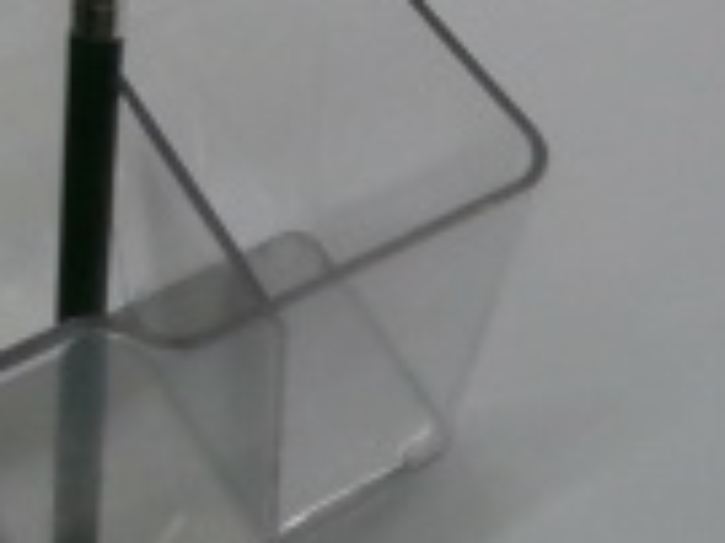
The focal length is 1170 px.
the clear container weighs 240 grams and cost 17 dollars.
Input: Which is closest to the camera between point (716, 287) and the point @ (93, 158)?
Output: The point @ (93, 158)
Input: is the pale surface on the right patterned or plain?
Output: plain, no clear pattern
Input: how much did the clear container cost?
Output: the clear container cost 17 dollars.
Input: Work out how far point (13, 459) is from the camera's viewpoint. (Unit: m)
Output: About 0.132 m
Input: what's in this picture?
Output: a close-up of a clear container with dividers, with a dark stick-like object standing in it, on a pale surface.
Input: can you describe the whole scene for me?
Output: a see-through container with rounded corners and inner dividers sits on a plain pale grey surface. a thin dark stick-like object stands upright in it on the left, and its lower part shows through the clear wall. the image is quite blurry.
